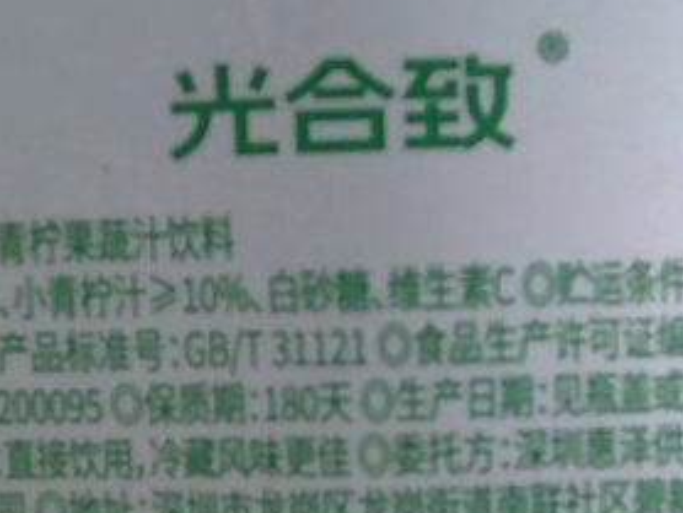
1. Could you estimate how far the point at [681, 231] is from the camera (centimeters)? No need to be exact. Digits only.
5
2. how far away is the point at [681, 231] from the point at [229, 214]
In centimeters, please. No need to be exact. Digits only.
2
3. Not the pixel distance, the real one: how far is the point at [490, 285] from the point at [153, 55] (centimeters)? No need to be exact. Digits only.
2
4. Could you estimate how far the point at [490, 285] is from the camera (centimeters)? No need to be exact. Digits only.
5
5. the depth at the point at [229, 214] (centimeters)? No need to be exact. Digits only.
5
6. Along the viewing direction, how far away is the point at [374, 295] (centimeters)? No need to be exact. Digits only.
5
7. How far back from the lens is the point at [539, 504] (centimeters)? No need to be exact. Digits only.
5
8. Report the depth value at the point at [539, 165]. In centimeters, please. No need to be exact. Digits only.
5
